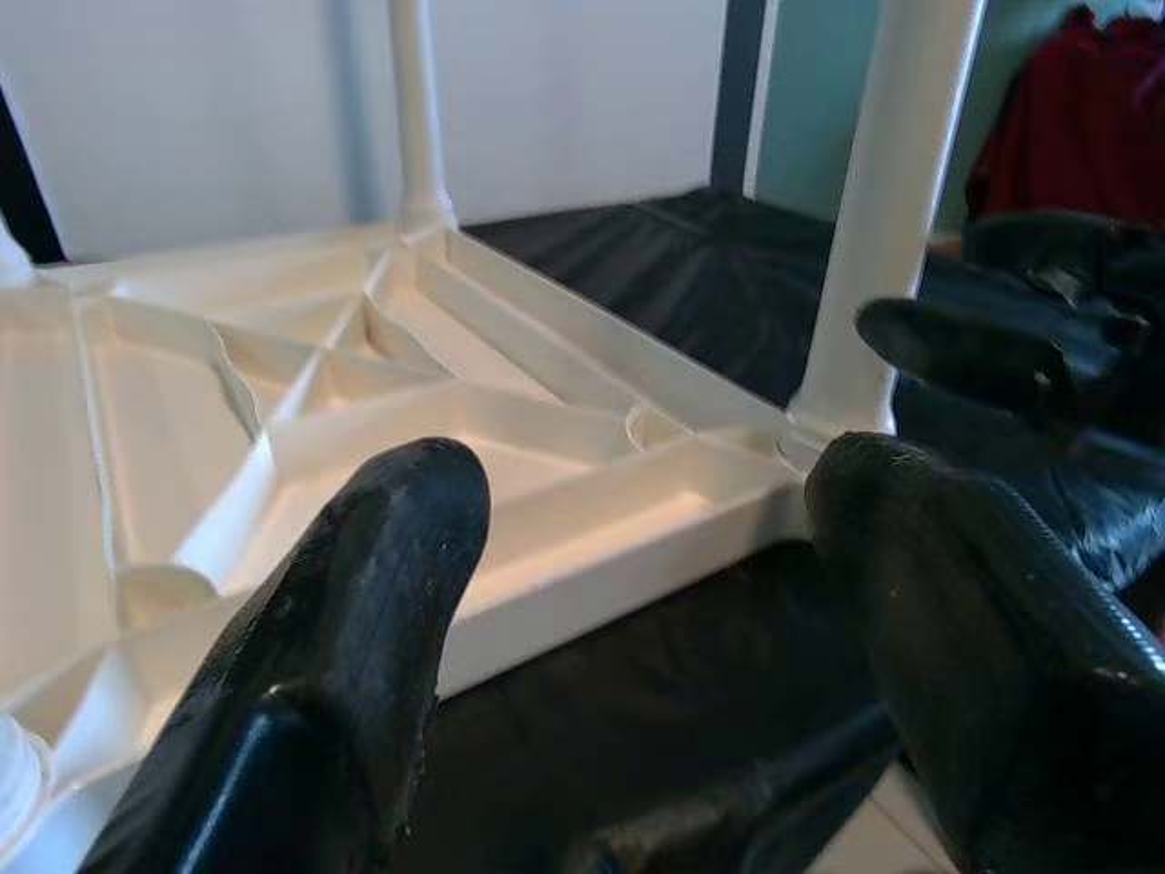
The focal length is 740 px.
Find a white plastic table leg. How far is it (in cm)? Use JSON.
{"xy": [923, 44], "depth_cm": 25.4}
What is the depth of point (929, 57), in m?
0.26
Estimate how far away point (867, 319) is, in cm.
28.4
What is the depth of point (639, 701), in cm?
27.3
